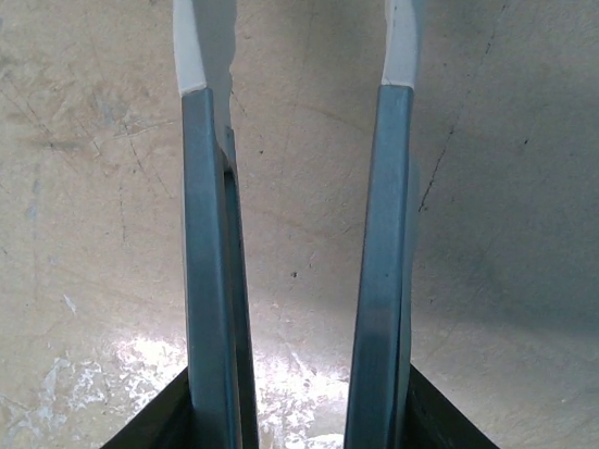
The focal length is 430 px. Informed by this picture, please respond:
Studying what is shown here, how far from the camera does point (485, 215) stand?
0.16 metres

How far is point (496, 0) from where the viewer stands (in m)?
0.15

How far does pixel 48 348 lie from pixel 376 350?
0.17 metres

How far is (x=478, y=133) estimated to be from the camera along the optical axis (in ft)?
0.51

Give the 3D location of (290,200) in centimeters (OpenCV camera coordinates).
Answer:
(-0.3, -0.9, 16.9)

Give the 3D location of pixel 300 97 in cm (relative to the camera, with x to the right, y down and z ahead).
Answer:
(0.0, -4.9, 16.7)

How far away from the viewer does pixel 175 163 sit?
176 millimetres

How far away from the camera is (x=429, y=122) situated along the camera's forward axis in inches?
6.27

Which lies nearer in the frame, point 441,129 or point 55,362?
point 441,129

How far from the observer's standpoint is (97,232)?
0.18m

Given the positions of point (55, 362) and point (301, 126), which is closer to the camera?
point (301, 126)

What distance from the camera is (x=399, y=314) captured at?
7.9 cm

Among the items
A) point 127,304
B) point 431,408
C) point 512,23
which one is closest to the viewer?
point 431,408

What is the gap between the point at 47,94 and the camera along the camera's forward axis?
0.19 m

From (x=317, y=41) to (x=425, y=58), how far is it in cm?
4.1

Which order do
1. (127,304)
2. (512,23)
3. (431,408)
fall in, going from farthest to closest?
(127,304), (512,23), (431,408)

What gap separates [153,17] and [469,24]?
12.4cm

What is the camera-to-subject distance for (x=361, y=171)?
6.45 inches

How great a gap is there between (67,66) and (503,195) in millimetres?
186

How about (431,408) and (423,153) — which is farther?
(423,153)

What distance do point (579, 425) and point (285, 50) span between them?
7.01 inches

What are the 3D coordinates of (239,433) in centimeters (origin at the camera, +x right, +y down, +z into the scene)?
(-1.1, 3.8, 7.7)

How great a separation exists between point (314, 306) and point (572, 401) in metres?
0.10
